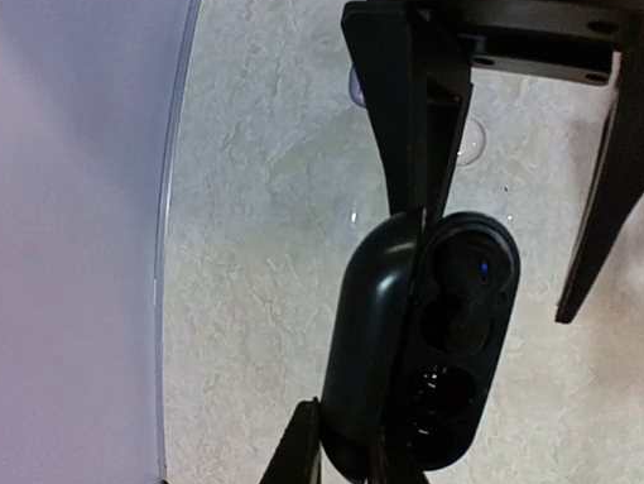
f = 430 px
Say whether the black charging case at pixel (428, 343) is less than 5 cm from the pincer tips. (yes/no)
Yes
